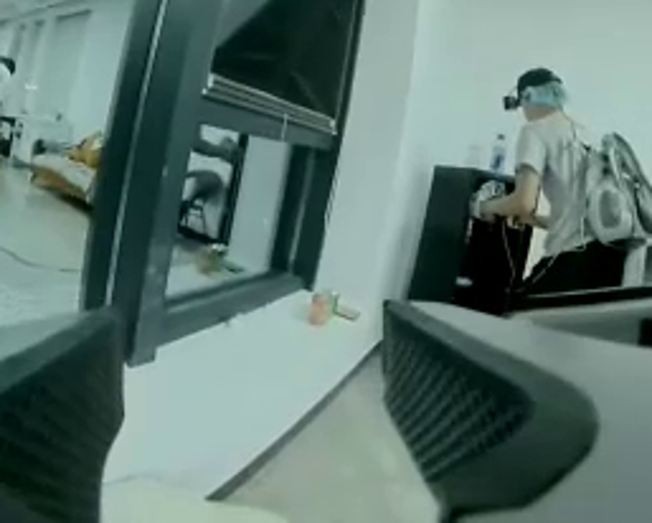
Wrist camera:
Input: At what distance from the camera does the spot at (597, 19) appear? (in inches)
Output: 70.4
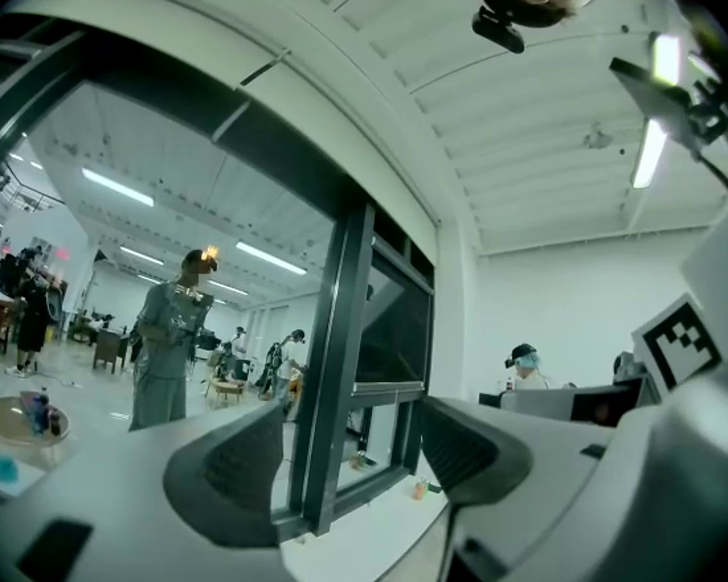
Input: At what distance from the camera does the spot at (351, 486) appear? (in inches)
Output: 34.8
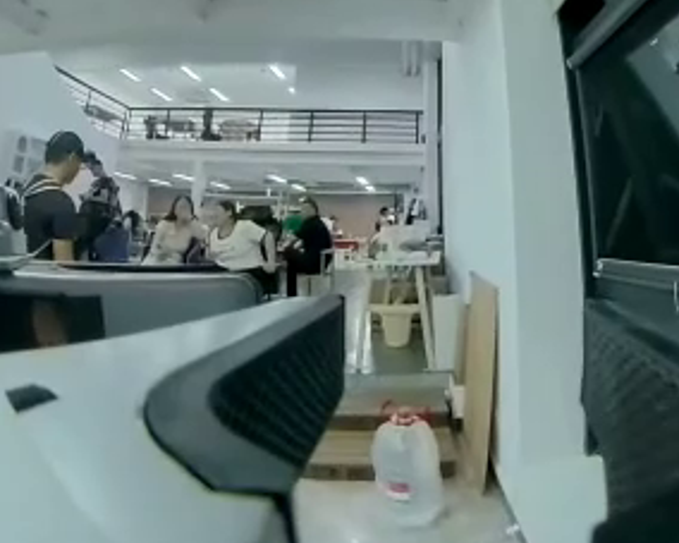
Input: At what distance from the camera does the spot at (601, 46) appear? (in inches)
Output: 29.4
